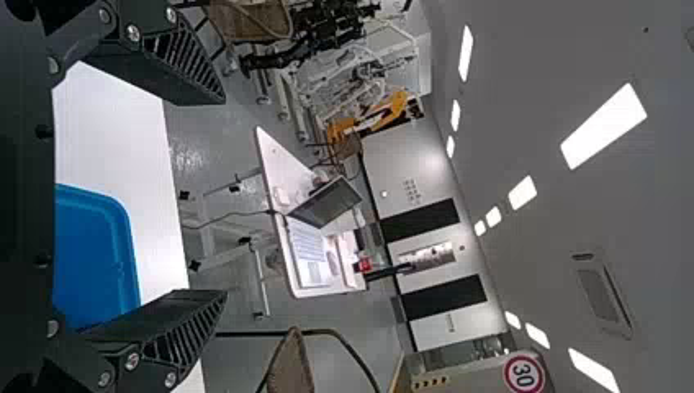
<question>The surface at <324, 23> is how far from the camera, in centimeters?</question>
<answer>About 307.0 centimeters.</answer>
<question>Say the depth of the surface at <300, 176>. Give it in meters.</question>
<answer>That's 1.542 meters.</answer>
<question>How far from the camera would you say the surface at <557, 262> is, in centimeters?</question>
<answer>It's about 457.0 centimeters away.</answer>
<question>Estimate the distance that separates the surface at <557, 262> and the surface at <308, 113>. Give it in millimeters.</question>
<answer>4088 millimeters</answer>
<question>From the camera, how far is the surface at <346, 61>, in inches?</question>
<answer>The surface at <346, 61> sits about 198.5 inches away.</answer>
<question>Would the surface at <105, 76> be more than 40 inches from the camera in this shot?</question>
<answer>No.</answer>
